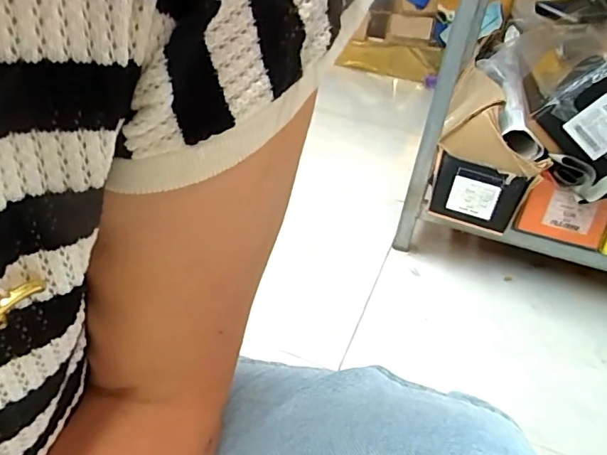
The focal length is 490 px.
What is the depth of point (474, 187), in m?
1.095
